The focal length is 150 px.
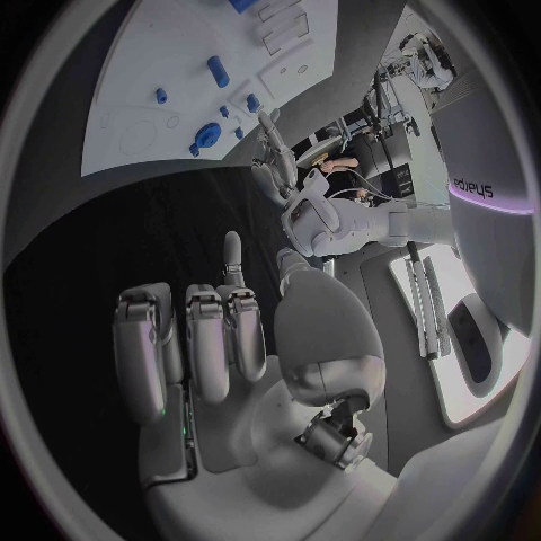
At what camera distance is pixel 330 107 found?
1.392 feet

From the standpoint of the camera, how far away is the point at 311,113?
420 millimetres

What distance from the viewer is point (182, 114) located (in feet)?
0.55

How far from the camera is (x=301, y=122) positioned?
460 mm

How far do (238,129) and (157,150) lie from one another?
0.638ft

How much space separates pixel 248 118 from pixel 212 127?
0.342 ft

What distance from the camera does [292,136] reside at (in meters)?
0.56

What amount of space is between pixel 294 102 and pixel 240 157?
0.24 m

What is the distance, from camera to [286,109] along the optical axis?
342 mm

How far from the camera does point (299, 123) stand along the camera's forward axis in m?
0.46

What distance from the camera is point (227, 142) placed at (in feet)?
1.10

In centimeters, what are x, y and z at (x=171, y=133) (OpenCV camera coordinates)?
(-16.0, -18.6, 18.9)

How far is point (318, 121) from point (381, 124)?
1.510 ft

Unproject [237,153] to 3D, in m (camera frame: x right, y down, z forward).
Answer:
(-0.096, -0.309, 0.444)

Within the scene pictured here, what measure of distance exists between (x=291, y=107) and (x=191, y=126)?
0.30m

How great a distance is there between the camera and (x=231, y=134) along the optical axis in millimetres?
317

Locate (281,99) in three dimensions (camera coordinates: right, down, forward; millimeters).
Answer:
(35, -321, 271)
